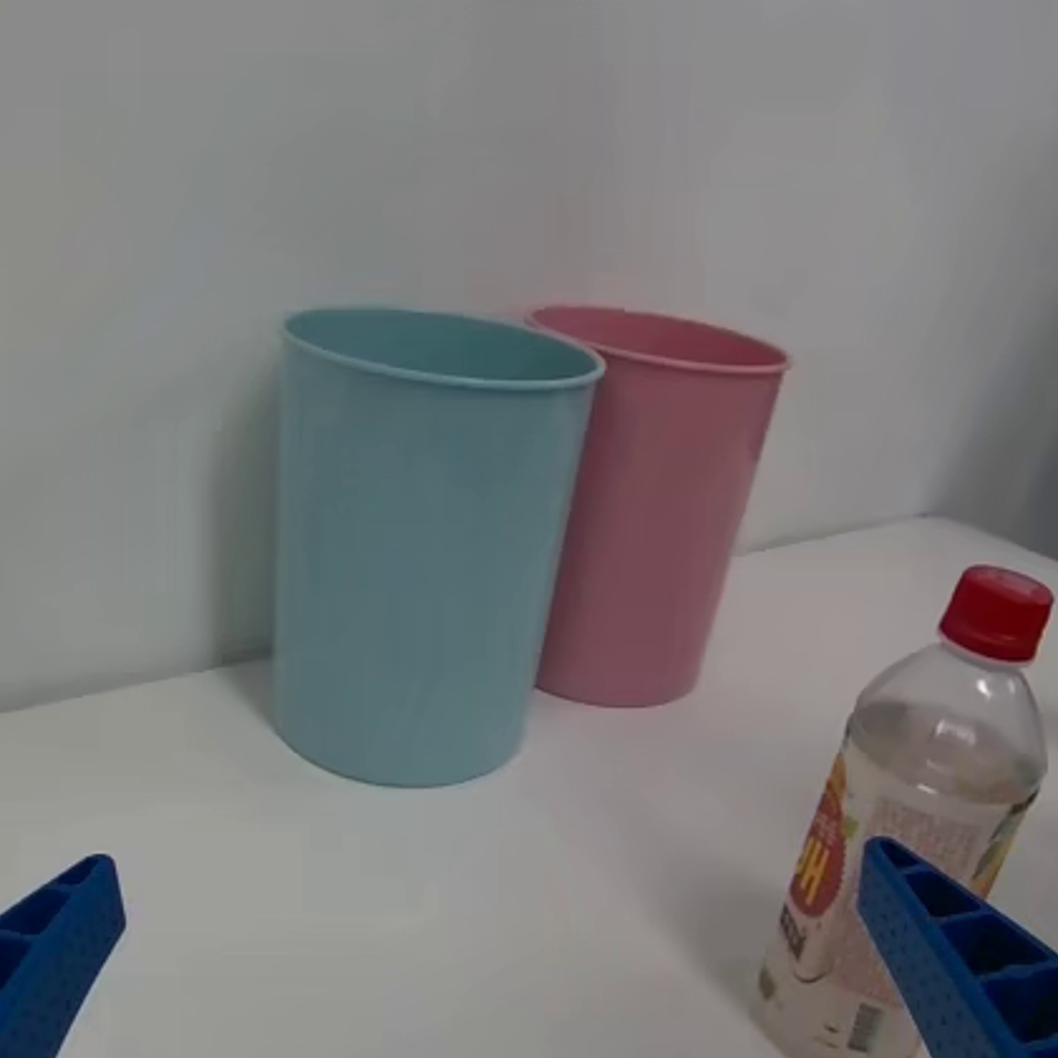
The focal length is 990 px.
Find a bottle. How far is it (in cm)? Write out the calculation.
Position in the image: (950, 751)
Endpoints: (830, 781), (1001, 862)
Size in the image = sqrt((1001 - 830)^2 + (862 - 781)^2) = 189 px
Actual size ≈ 5.8 cm
Distance from the camera = focal length * actual size / size in the image = 990 * 5.8 / 189 = 30.4 cm
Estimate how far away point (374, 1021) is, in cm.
35.5
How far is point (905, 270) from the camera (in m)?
0.845
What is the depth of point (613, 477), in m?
0.540
